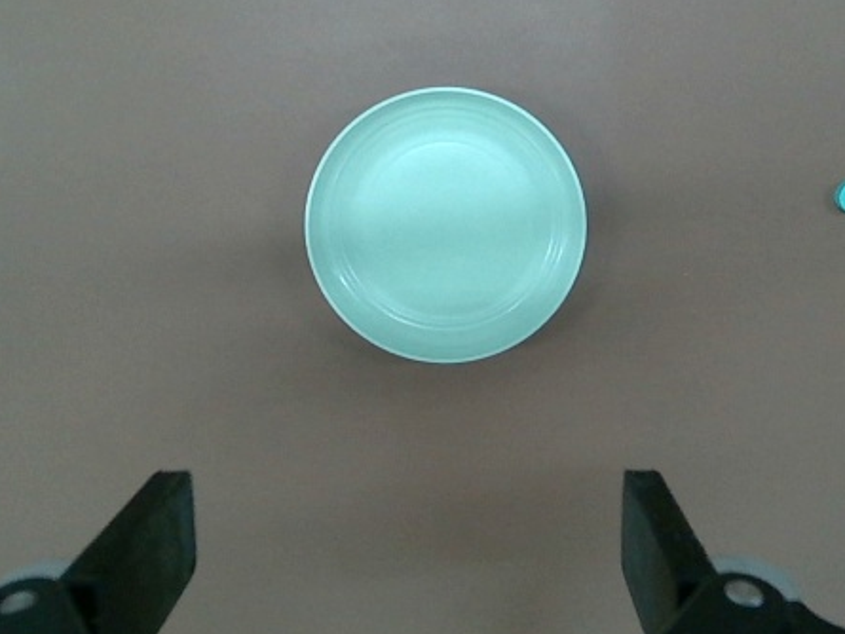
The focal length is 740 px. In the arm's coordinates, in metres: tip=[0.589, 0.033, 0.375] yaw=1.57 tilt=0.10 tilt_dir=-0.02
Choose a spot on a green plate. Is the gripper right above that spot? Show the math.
Green plate: pixel (443, 202)
Spot straight below the gripper: (442, 196)
Error right in the image ≈ 0.000 m
Error up in the image ≈ -0.004 m
Image right, in the arm's axes = (cos(yaw), sin(yaw)) = (cos(1.57), sin(1.57)) = (0.001, 1.000)
Image up, in the arm's axes = (-sin(yaw), cos(yaw)) = (-1.000, 0.001)
Move = error right * image right + error up * image up = 0.000 * (0.001, 1.000) + (-0.004) * (-1.000, 0.001) = (0.004, 0.000) m
Target = tip + move = (0.589, 0.033) + (0.004, 0.000) = (0.593, 0.033) m
Length of the move = sqrt(0.004^2 + 0.000^2) = 0.004 m
Lined up (within 0.02 m)? 0.004 < 0.02, so yes
